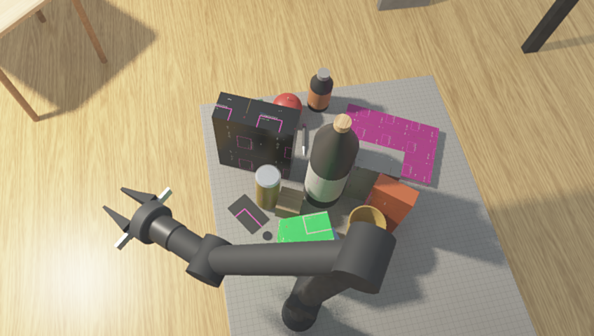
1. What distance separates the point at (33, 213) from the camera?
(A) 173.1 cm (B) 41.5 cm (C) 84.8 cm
A
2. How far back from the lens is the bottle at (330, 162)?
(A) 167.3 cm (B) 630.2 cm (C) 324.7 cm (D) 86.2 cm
D
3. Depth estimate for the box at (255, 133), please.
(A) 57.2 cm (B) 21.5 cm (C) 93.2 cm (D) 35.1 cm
C
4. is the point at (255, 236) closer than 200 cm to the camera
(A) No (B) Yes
B
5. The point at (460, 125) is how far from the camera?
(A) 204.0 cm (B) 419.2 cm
A
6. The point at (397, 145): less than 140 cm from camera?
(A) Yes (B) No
A
